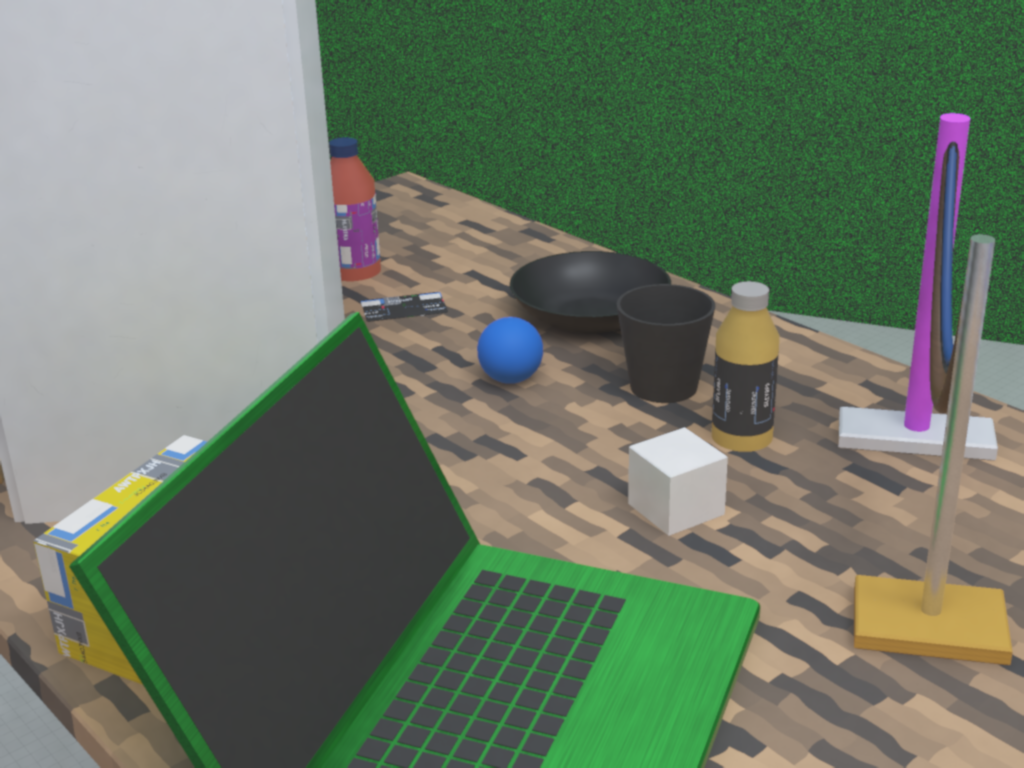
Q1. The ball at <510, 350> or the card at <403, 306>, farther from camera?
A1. the card

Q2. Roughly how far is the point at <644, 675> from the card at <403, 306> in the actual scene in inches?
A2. 25.5 inches

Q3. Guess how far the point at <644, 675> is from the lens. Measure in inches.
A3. 36.4 inches

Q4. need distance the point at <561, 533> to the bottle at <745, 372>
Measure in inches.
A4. 8.3 inches

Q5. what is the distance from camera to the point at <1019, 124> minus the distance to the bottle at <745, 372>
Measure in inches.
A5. 77.4 inches

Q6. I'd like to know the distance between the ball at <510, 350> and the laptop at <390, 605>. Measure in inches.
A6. 15.0 inches

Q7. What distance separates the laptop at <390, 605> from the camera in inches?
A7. 37.6 inches

